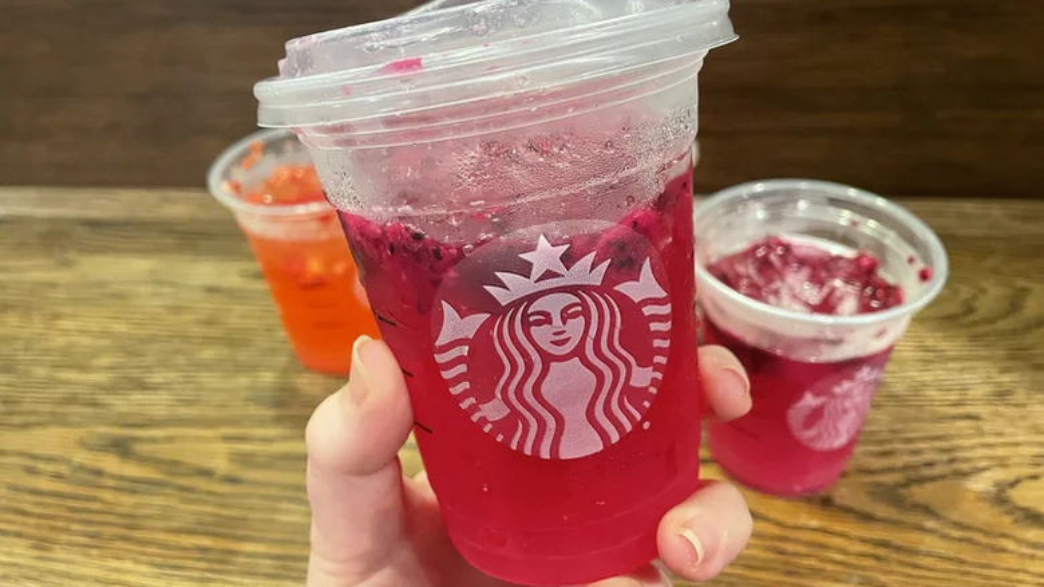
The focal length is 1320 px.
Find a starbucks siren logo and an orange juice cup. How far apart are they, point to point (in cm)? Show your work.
Starbucks siren logo: at (558, 353), depth ≈ 34.6 cm
Orange juice cup: at (296, 245), depth ≈ 55.0 cm
Offset in the image plane ≈ 10.9 cm
Depth offset = 55.0 - 34.6 = 20.4 cm
Straight-line distance = √(offset in the image plane² + depth offset²) = √(10.9² + 20.4²) = 23.1 cm
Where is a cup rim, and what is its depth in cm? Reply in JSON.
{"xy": [842, 194], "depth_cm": 52.7}
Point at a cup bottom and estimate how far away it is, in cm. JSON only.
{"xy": [767, 475], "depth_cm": 49.0}
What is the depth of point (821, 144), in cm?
61.7
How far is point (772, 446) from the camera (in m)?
0.485
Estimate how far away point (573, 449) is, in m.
0.359
